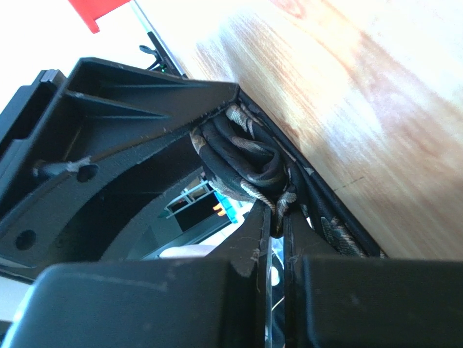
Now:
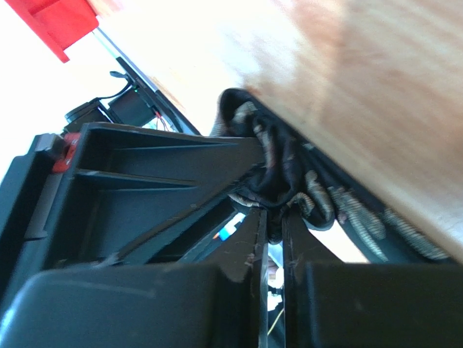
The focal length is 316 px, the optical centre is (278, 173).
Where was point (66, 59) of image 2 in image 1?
[96, 29]
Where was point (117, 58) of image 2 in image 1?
[148, 32]
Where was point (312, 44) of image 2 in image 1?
[383, 126]
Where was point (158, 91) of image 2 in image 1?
[184, 75]
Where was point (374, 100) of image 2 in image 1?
[457, 222]
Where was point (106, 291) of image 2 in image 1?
on the gripper
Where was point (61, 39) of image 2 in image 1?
[94, 8]
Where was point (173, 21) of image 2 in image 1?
[209, 26]
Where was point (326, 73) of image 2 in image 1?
[393, 161]
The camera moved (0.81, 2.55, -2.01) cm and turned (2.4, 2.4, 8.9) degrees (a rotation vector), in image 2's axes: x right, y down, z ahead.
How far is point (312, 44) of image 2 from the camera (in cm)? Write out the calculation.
Same point in image 1: (383, 126)
Lens distortion: small
Without the rotation = (383, 126) rotated by (-2.4, -2.4, -8.9) degrees = (361, 126)
Parallax in y = 126 - 44 = 82 px
Pixels from centre = 126 - 173 = -47 px
Depth = (focal length * move down - pixels from centre * move ahead) / parallax = (316 * 2.55 - (-47) * (-2.01)) / 82 = (805.8 - 94.47) / 82 = 711.33 / 82 = 8.7 cm
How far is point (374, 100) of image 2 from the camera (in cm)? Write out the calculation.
Same point in image 1: (457, 222)
Lens distortion: small
Without the rotation = (457, 222) rotated by (-2.4, -2.4, -8.9) degrees = (447, 207)
Parallax in y = 207 - 100 = 107 px
Pixels from centre = 207 - 173 = 34 px
Depth = (focal length * move down - pixels from centre * move ahead) / parallax = (316 * 2.55 - 34 * (-2.01)) / 107 = (805.8 - (-68.34)) / 107 = 874.14 / 107 = 8.2 cm
